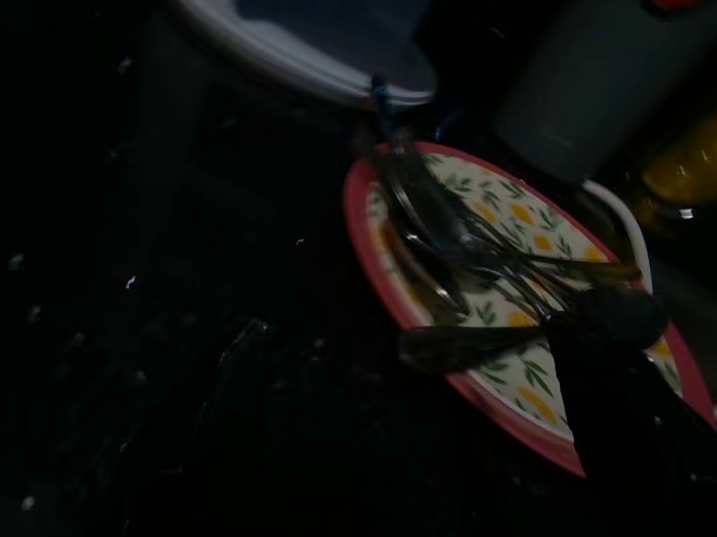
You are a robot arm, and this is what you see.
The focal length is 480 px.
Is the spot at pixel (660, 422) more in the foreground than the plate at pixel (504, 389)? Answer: Yes
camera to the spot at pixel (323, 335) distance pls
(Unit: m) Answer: 0.182 m
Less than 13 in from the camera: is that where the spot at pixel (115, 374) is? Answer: Yes
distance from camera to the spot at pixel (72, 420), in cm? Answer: 12.3 cm
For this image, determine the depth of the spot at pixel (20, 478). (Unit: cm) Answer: 10.9 cm
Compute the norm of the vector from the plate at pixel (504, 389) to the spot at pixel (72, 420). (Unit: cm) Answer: 15.0 cm
